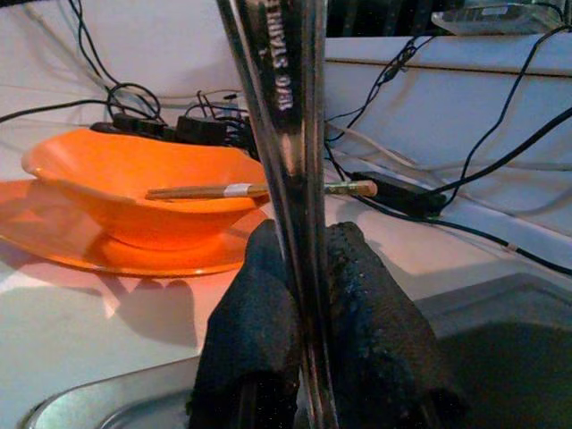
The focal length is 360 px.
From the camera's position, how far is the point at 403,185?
50.9cm

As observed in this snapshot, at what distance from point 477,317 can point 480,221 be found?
0.21 meters

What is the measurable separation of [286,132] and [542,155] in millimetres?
421

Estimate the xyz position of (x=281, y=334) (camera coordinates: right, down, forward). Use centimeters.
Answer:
(0.0, 2.1, 6.0)

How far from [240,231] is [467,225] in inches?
11.95

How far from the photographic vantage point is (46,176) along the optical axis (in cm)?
20.7

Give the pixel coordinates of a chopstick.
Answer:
(260, 189)

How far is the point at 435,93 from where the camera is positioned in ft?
1.61

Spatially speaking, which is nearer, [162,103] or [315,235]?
[315,235]

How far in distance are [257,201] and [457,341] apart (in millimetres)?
175

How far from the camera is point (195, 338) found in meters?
0.20

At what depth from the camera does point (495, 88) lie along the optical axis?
0.42m

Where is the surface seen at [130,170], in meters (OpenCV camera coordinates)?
(-0.140, -0.034, 0.324)

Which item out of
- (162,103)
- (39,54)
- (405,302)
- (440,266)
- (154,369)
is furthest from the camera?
(162,103)

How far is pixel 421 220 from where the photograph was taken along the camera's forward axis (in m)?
0.46

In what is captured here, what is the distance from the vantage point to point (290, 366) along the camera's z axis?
58 millimetres

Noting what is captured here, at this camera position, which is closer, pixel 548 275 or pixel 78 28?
pixel 548 275

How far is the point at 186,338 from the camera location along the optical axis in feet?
0.65
